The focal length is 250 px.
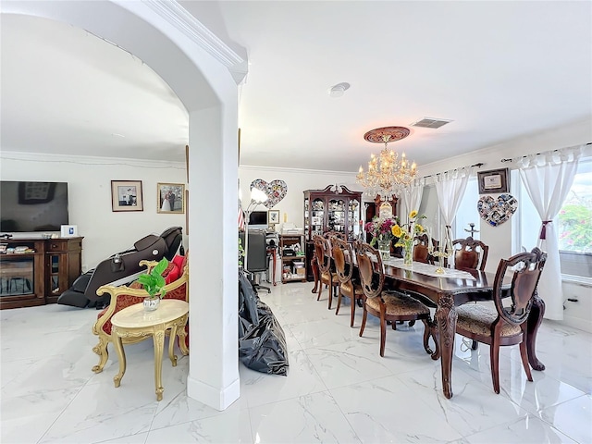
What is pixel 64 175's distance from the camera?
428 centimetres

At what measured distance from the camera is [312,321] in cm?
316

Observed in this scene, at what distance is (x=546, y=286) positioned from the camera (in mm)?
3121

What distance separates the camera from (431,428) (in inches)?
61.3

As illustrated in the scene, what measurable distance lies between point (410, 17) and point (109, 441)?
115 inches

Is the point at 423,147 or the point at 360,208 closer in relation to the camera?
the point at 423,147

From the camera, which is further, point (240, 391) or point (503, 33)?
point (240, 391)

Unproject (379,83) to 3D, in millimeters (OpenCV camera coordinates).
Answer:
(674, -1113, 2053)

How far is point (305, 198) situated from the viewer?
550 cm

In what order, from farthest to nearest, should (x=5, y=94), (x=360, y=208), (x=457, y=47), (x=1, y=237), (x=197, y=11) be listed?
(x=360, y=208) → (x=1, y=237) → (x=5, y=94) → (x=457, y=47) → (x=197, y=11)

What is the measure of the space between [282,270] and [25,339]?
3.54 m

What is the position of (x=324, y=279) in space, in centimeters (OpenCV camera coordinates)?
(44, 90, 396)

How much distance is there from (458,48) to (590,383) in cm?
271

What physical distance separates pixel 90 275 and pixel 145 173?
6.62 feet

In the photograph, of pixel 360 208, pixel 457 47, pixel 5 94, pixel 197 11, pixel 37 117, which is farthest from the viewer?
pixel 360 208

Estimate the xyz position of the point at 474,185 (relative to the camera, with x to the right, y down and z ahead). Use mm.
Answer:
(3057, -624, 4355)

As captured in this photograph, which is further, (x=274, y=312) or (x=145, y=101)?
(x=274, y=312)

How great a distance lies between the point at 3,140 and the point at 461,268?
20.3 feet

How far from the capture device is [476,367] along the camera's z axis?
7.25 ft

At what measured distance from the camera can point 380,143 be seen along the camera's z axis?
3668 mm

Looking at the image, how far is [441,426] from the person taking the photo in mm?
1572

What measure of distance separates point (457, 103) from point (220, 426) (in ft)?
10.5

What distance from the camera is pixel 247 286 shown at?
2186mm
